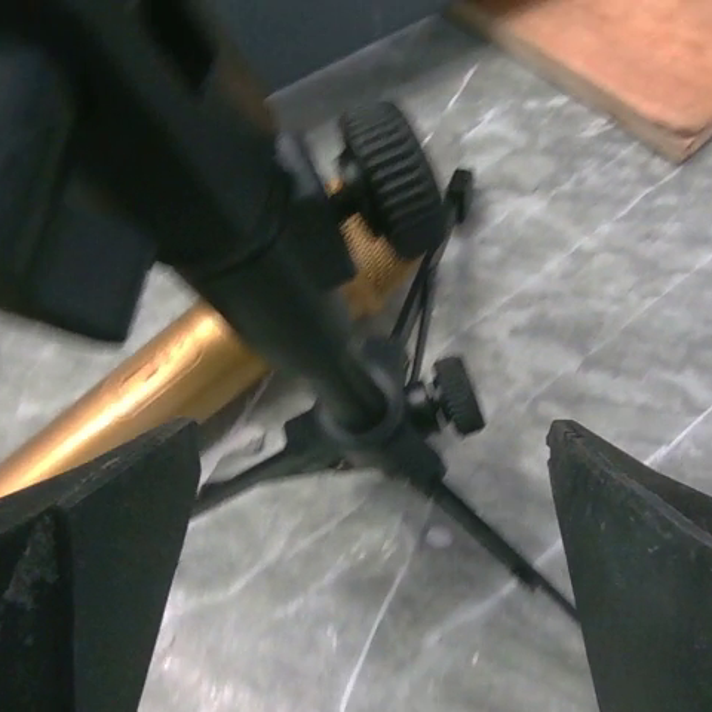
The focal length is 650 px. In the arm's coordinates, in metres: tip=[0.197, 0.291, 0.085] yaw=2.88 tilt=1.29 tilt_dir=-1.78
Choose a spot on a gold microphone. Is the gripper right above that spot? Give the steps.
Gold microphone: pixel (193, 367)
Where the gripper would land: (371, 434)
Error right in the picture ≈ -0.070 m
Error up in the picture ≈ 0.038 m
Picture right, in the arm's axes = (cos(yaw), sin(yaw)) = (cos(2.88), sin(2.88)) = (-0.966, 0.259)
Picture up, in the arm's axes = (-sin(yaw), cos(yaw)) = (-0.259, -0.966)
Move = error right × picture right + error up × picture up = -0.070 × (-0.966, 0.259) + 0.038 × (-0.259, -0.966) = (0.058, -0.055) m
New position = tip + move = (0.197, 0.291) + (0.058, -0.055) = (0.255, 0.236) m
Distance to move = √(0.058² + (-0.055)²) = 0.080 m
Lined up (within 0.02 m)? 0.080 ≥ 0.02, so no
